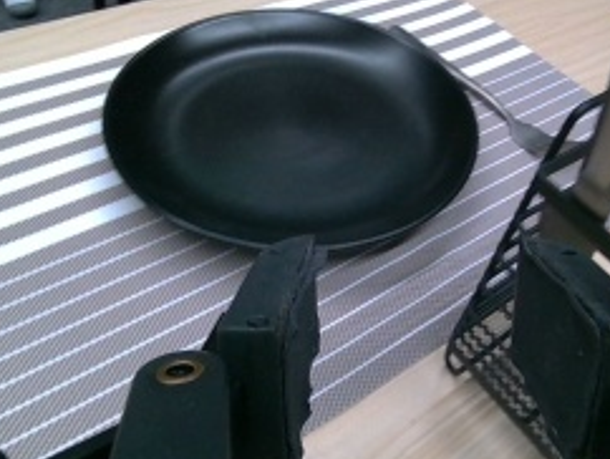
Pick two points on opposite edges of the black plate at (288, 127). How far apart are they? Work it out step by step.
True size ≈ 20.4 cm
Edge pixels: (104, 122), (474, 134)
Size in the image = sqrt((474 - 104)^2 + (134 - 122)^2) = 370 px
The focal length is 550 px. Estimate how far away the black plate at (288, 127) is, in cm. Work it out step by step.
Distance from the camera = focal length * true size / size in the image = 550 * 20.4 / 370 = 30.3 cm
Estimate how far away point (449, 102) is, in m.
0.34
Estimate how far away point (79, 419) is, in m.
0.22
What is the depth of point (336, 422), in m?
0.23
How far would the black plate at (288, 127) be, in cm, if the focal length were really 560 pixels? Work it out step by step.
Distance from the camera = focal length * true size / size in the image = 560 * 20.4 / 370 = 30.9 cm
